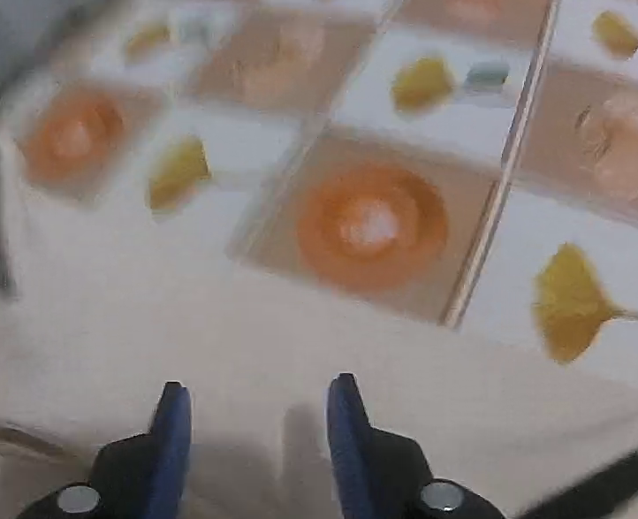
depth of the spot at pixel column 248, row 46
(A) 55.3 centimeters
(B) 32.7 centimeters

B

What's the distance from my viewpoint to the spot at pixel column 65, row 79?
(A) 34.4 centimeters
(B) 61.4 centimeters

A

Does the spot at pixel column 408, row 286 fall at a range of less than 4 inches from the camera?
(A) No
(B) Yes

A

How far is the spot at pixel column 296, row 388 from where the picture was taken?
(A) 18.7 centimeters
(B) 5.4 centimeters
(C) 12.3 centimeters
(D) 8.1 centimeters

A

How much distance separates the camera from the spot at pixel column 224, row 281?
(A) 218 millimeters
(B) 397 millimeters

A

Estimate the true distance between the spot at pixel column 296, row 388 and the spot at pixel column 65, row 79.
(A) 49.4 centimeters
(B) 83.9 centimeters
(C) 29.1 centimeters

C

